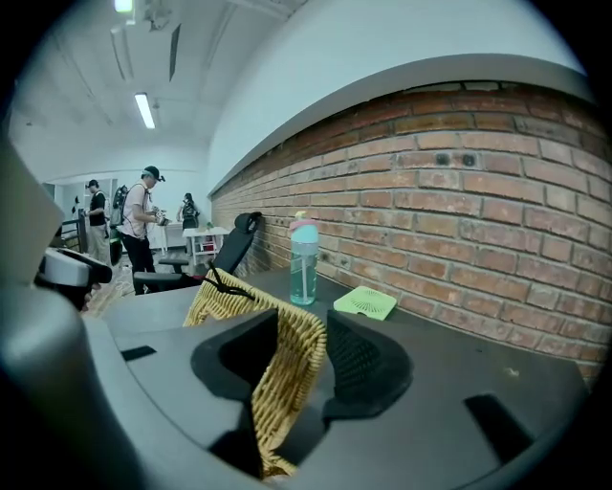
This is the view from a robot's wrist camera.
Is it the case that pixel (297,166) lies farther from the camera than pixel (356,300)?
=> Yes.
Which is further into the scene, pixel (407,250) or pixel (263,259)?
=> Pixel (263,259).
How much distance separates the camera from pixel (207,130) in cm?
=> 270.3 cm.
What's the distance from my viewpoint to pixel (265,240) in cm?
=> 103.3 cm.
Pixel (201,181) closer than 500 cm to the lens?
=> Yes.
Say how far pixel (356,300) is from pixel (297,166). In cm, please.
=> 66.7 cm.
